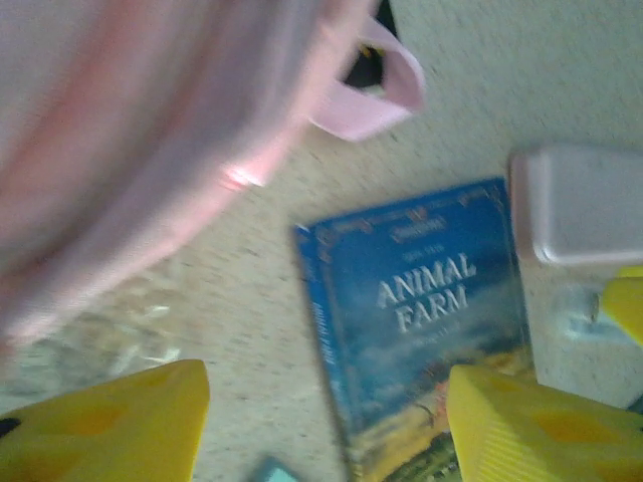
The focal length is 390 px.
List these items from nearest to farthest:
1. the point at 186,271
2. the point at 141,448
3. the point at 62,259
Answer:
1. the point at 141,448
2. the point at 62,259
3. the point at 186,271

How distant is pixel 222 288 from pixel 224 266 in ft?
0.036

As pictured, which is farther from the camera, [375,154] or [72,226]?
[375,154]

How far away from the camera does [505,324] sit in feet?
0.860

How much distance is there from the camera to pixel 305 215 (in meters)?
0.216

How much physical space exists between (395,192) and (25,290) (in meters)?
0.194

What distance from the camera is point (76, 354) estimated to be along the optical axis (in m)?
0.167

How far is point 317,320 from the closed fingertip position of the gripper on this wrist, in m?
0.117

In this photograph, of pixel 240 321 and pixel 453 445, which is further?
pixel 453 445

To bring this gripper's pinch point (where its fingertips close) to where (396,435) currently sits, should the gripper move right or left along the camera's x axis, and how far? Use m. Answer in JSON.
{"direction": "right", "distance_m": 0.043}

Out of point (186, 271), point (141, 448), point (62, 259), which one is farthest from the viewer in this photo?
point (186, 271)

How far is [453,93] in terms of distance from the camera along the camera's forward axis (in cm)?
26.5

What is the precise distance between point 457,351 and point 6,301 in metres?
0.236

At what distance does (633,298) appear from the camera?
161mm

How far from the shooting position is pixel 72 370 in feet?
0.547

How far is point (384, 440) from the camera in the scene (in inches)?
8.88

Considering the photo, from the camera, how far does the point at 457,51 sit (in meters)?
0.266

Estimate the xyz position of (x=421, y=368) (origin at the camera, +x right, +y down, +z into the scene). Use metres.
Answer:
(0.061, 0.077, 0.236)

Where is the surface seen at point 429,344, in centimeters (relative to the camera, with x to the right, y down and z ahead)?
(6.6, 6.4, 23.8)

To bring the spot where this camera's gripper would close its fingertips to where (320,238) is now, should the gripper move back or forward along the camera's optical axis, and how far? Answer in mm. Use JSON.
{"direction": "forward", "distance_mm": 113}

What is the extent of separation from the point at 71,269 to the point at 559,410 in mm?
174

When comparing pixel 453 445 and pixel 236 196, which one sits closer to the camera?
pixel 236 196

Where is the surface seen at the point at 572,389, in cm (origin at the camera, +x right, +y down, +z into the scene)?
(21.3, 12.6, 32.8)

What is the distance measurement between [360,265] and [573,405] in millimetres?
150

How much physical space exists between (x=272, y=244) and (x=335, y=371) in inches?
3.00

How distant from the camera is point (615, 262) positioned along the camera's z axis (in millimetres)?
351

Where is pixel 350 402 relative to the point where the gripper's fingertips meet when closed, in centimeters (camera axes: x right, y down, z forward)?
(1.5, 5.5, 12.2)
